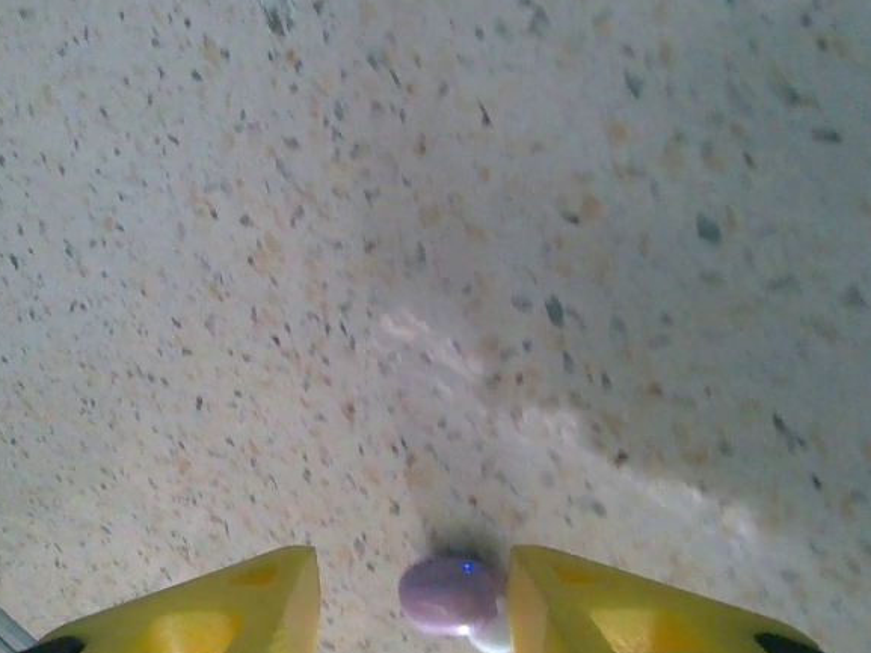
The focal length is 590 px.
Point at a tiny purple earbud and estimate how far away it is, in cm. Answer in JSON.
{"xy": [447, 591], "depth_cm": 12.2}
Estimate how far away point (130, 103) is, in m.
0.128
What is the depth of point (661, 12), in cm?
8.0
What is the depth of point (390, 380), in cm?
12.3
